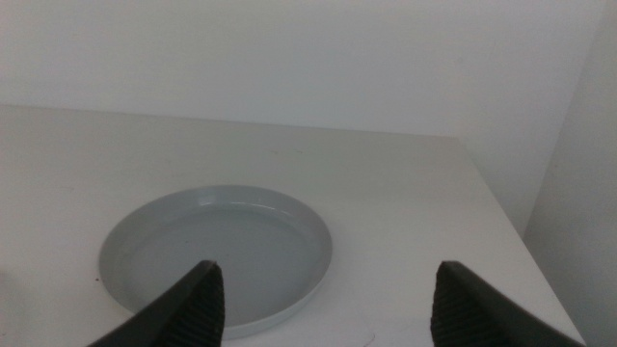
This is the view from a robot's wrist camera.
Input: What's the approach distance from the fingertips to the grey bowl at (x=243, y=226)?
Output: Still 276 mm.
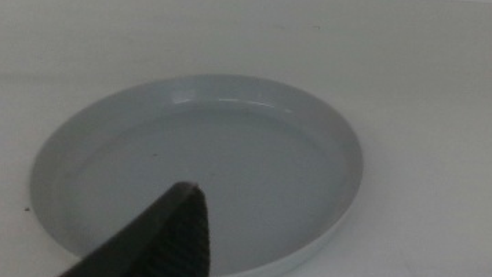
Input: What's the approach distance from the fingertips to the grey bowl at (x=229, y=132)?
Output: Still 278 mm.
